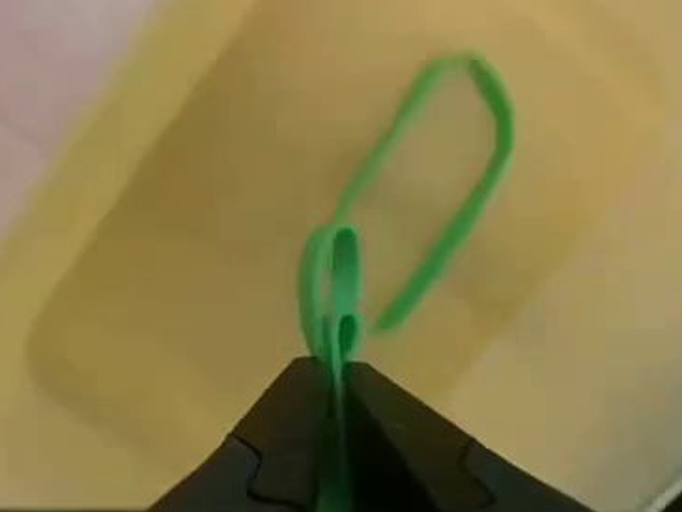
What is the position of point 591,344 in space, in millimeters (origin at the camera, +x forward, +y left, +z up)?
(187, -74, -26)

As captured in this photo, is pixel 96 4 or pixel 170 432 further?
pixel 170 432

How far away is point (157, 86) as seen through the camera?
5.83 inches

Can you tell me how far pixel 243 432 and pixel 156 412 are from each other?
108 millimetres

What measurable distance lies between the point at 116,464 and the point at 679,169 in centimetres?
18.0

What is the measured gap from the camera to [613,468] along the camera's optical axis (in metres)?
0.201

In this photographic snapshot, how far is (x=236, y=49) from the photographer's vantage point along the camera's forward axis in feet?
0.488

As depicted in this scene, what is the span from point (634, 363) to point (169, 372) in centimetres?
13.9

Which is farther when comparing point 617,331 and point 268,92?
point 617,331

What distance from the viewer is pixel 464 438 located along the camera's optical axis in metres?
0.077

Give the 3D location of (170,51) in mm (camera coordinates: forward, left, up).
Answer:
(146, 42, 50)

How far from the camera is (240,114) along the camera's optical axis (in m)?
0.153

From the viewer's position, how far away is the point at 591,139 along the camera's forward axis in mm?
170

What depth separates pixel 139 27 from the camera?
5.66 inches

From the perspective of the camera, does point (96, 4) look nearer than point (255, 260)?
Yes

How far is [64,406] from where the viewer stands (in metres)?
0.166

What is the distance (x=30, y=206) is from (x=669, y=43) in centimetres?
17.0

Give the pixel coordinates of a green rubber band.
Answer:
(337, 324)
